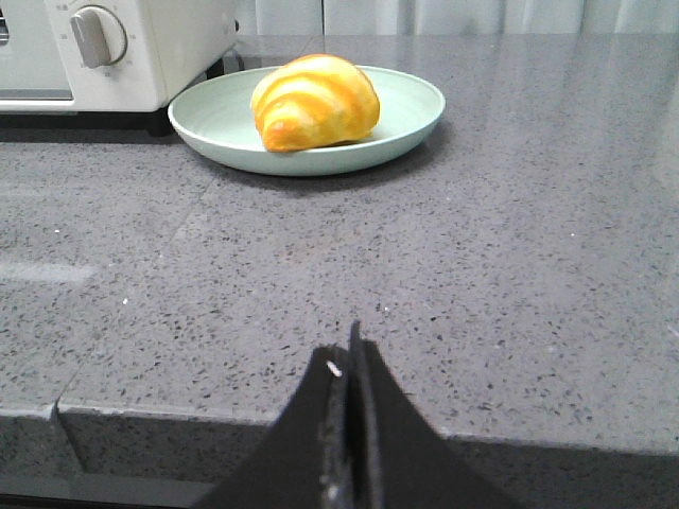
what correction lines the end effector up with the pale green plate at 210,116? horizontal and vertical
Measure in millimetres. left 101 millimeters; up 21 millimeters
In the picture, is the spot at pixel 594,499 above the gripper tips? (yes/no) no
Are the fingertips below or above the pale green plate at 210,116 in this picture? below
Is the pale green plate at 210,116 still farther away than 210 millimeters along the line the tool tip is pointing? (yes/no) yes
